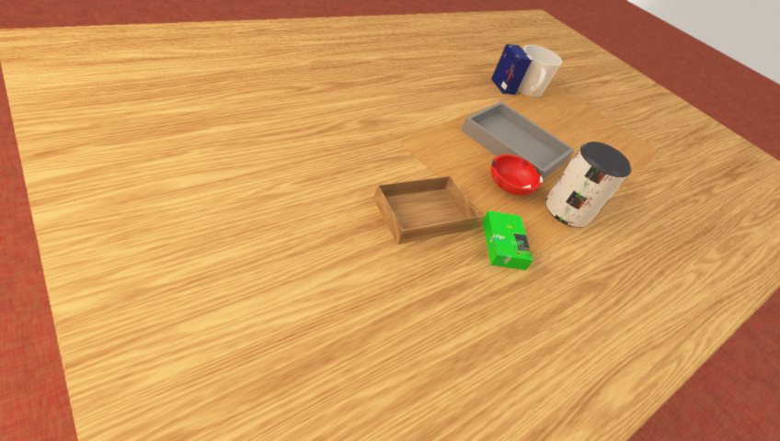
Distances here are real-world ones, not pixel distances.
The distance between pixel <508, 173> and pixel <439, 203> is 15.2 centimetres.
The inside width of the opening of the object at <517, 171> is 7.3 centimetres.
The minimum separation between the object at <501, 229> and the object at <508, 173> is 5.0 centimetres.
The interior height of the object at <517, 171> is 2.5 centimetres.
